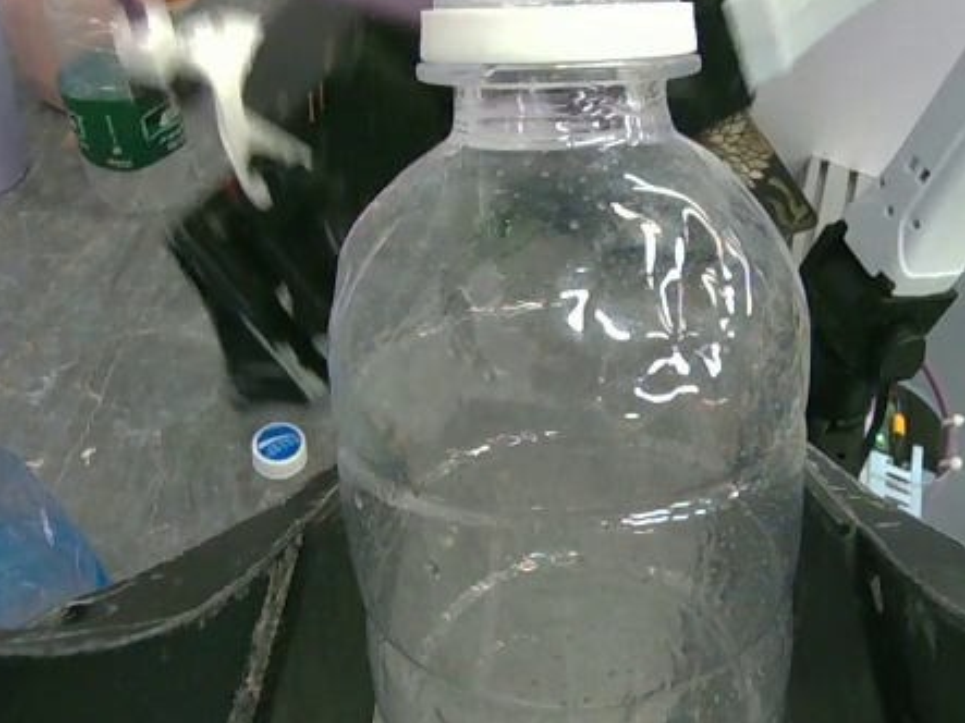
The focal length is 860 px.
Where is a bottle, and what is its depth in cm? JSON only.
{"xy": [567, 342], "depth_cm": 8.3}
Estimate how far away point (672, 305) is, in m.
0.087
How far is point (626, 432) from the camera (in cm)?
8.3
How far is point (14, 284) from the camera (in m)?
0.536
